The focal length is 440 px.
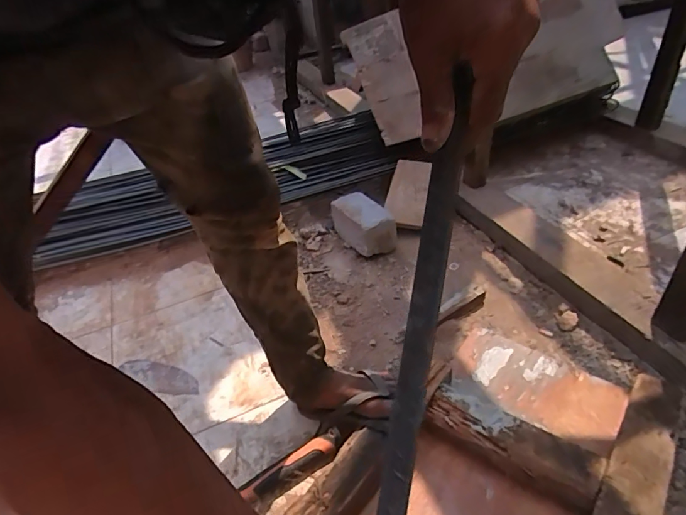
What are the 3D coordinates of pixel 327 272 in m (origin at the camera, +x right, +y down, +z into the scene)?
(-0.041, 0.041, 1.167)

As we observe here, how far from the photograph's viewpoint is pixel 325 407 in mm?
769

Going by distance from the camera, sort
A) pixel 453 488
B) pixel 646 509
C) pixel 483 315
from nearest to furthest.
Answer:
pixel 646 509, pixel 453 488, pixel 483 315

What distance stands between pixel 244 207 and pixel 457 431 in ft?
1.666

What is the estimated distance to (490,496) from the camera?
2.220ft

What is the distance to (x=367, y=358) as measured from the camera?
0.934 m

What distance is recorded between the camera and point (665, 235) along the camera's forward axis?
3.589 feet

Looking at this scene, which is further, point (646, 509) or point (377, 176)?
point (377, 176)

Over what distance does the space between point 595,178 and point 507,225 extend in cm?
37.6

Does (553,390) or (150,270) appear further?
(150,270)

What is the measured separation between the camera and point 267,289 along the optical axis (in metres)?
0.657

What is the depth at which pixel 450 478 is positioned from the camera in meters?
0.704

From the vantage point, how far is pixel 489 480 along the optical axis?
689mm

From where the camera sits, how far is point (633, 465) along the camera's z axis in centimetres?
63.3

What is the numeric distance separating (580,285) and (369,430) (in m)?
0.558

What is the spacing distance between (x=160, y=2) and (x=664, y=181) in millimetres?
1357

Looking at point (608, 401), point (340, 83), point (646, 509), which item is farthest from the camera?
point (340, 83)

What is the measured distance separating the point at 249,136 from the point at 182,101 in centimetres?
8.6

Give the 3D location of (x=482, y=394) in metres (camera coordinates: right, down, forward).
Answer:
(0.258, 0.253, 0.819)

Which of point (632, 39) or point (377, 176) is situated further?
point (632, 39)

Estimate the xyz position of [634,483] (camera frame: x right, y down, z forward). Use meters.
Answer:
(0.401, 0.311, 0.610)

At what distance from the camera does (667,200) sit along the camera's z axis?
3.939ft

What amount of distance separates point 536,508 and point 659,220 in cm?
86.1
